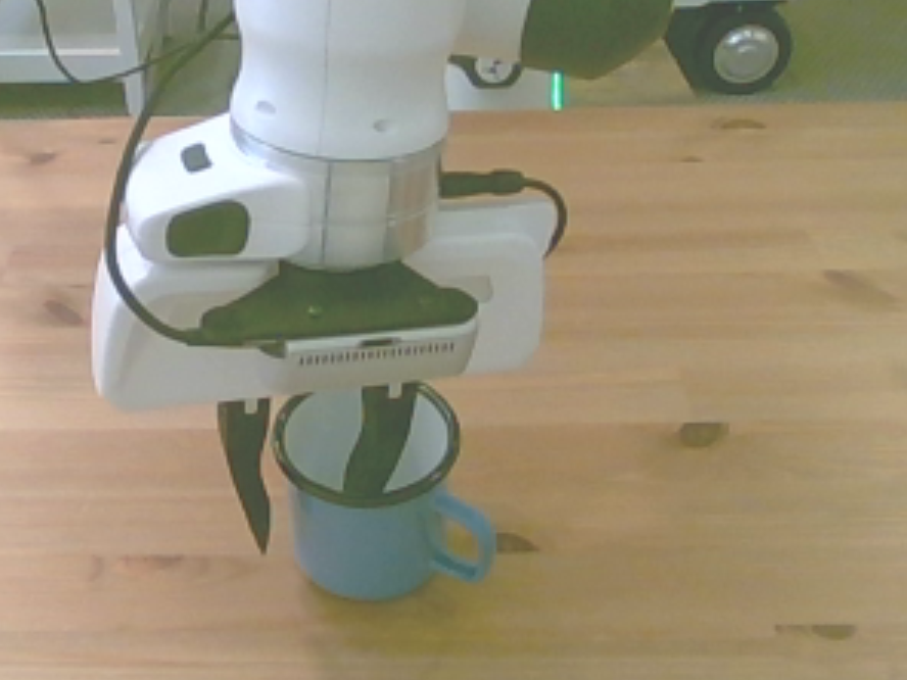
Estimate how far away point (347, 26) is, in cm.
42.5
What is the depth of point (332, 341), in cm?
51.7
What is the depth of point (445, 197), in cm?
51.5
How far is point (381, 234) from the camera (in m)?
0.47
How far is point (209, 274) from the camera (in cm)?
47.8
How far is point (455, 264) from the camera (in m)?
0.51
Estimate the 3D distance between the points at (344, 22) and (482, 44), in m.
0.11
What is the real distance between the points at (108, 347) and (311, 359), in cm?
8.8
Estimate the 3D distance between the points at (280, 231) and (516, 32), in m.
0.13
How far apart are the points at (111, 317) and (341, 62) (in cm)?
14.0
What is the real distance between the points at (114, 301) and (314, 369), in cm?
9.6
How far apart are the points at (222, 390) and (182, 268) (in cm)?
7.7
